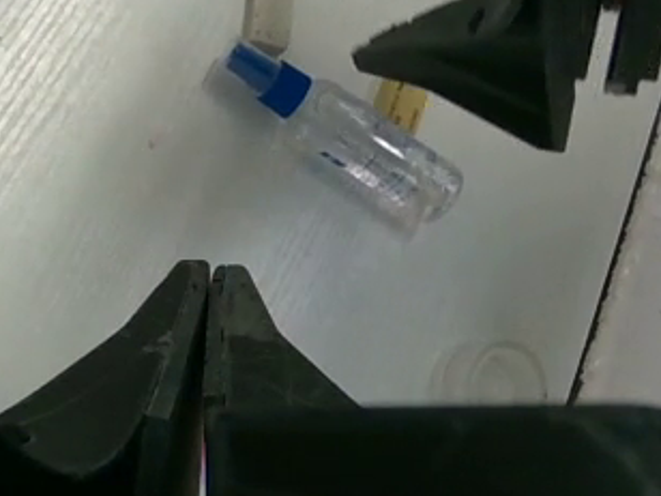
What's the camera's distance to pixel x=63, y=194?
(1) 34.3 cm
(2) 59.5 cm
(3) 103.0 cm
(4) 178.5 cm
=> 1
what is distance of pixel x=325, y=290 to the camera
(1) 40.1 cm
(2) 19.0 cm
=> 1
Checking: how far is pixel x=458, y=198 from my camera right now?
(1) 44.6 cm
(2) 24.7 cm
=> 1
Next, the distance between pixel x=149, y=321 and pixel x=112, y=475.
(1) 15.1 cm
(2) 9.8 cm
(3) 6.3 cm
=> 3
